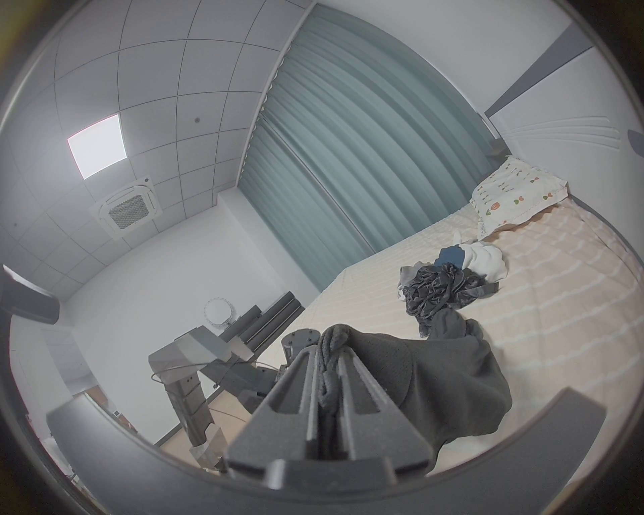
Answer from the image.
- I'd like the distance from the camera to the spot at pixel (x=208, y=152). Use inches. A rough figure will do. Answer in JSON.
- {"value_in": 80}
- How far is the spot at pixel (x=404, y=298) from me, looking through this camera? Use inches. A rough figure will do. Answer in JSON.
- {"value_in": 28}
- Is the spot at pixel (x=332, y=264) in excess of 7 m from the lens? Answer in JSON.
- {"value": false}
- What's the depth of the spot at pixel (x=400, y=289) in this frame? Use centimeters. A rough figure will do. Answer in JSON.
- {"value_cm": 75}
